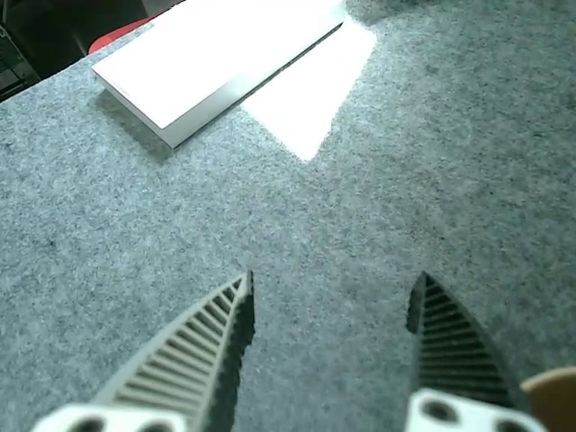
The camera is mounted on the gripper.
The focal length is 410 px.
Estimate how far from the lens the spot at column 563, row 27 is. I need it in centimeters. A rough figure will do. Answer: Estimated at 31 centimeters.
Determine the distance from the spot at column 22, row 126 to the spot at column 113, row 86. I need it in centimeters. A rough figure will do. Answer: 9 centimeters or so.
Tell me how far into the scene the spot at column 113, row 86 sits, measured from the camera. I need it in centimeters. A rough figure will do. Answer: The camera is 31 centimeters from the spot at column 113, row 86.
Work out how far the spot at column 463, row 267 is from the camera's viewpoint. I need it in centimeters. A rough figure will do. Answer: Its depth is about 23 centimeters.
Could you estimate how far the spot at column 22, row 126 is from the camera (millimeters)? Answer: Maybe 327 millimeters.
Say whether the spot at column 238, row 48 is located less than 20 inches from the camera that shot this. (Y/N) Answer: Y.
